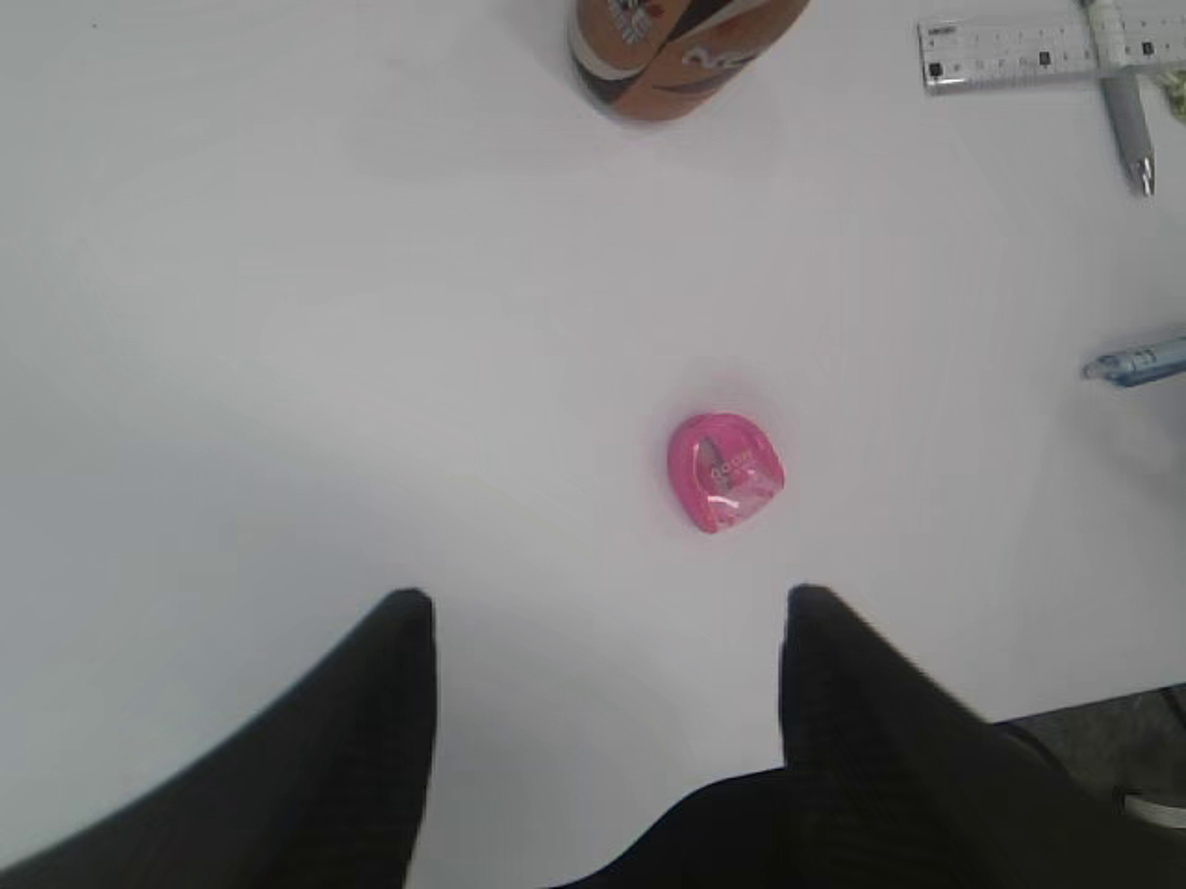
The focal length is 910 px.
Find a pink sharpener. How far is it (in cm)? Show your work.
Position in the image: (727, 473)
Edge pixels: (697, 415), (747, 517)
Size in the image = sqrt((747 - 697)^2 + (517 - 415)^2) = 114 px
Actual size ≈ 4.0 cm
Depth = focal length * actual size / size in the image = 910 * 4.0 / 114 = 31.9 cm
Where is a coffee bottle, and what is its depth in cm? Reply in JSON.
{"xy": [653, 56], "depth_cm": 28.1}
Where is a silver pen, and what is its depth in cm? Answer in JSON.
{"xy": [1122, 91], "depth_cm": 39.0}
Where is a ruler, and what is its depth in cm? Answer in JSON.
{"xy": [1044, 47], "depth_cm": 38.0}
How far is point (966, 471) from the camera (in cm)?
37.2
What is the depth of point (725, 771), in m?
0.338
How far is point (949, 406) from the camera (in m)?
0.370
